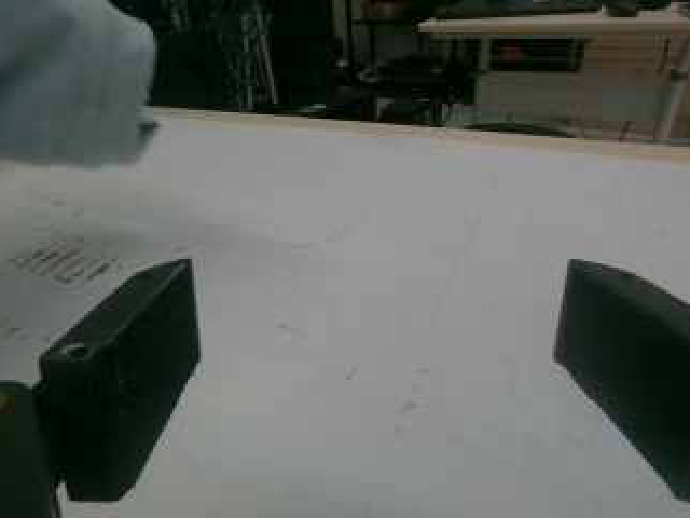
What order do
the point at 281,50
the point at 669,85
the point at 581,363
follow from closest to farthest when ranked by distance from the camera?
the point at 581,363 → the point at 669,85 → the point at 281,50

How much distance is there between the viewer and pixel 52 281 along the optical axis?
0.861ft

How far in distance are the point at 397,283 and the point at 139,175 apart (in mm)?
264

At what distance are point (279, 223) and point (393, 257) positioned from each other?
8.4 centimetres

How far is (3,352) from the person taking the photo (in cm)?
21.4

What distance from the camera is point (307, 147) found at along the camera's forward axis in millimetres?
417

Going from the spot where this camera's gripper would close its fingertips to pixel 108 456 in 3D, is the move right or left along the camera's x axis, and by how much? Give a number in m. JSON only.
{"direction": "left", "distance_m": 0.040}

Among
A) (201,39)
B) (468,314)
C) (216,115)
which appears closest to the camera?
(468,314)

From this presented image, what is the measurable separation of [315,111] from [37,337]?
4.988 feet

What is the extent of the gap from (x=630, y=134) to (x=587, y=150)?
1.603m

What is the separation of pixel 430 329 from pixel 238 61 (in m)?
2.284

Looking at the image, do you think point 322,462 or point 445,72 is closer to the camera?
point 322,462

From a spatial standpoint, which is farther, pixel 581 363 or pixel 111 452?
pixel 581 363

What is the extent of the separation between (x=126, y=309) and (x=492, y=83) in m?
1.763

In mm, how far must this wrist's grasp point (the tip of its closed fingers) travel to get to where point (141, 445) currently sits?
60

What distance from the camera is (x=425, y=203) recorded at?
1.025ft

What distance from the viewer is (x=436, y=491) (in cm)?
14.9

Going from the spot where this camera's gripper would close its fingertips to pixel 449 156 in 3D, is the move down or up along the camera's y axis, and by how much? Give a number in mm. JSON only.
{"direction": "up", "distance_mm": 89}

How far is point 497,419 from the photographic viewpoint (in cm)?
16.9

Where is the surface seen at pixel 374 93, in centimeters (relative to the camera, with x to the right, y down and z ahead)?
(11.3, -64.6, 183.5)

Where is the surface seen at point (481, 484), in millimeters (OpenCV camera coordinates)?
(44, 72, 150)

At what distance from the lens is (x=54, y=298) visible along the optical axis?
9.75 inches

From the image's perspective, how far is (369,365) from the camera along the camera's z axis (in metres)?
0.195

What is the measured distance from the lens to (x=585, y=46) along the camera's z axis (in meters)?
2.104

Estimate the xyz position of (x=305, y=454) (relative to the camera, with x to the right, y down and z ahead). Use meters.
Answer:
(-0.014, 0.068, 0.163)

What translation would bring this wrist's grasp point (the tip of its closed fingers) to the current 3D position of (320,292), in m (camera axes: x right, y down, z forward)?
(-0.019, 0.011, 0.126)
